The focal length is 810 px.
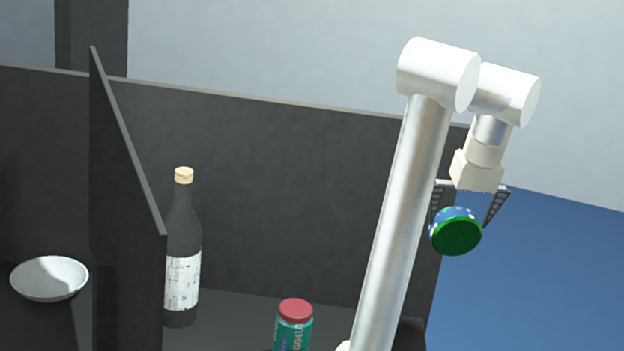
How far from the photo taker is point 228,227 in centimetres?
153.5

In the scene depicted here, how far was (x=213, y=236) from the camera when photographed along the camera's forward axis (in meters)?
1.545

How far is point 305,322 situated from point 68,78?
0.594 metres

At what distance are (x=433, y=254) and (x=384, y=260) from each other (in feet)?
1.560

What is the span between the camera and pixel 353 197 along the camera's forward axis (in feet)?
4.891

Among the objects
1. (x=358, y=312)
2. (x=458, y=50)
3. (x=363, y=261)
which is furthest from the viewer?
(x=363, y=261)

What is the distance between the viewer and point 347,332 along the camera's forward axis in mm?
1523

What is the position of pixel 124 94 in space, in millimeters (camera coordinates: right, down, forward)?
(-331, -143, 1432)

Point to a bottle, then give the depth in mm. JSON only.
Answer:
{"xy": [182, 254], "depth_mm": 1404}

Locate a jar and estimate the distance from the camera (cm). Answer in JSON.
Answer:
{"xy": [292, 333], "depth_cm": 133.7}

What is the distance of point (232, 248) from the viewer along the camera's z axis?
155.4cm

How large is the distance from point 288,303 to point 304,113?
33.2 cm

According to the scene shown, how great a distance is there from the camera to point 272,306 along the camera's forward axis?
1.569m

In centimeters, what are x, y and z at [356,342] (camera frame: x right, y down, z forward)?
(6.1, 23.2, 112.5)

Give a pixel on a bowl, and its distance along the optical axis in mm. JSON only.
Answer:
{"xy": [49, 278], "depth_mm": 1554}

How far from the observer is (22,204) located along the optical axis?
154.1 cm

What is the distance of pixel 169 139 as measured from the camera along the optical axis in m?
1.464

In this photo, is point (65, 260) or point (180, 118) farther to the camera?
point (65, 260)

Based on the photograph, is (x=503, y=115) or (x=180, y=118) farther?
(x=180, y=118)

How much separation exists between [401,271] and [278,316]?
34.0 centimetres

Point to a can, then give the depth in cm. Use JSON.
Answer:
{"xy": [455, 231], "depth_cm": 131.1}
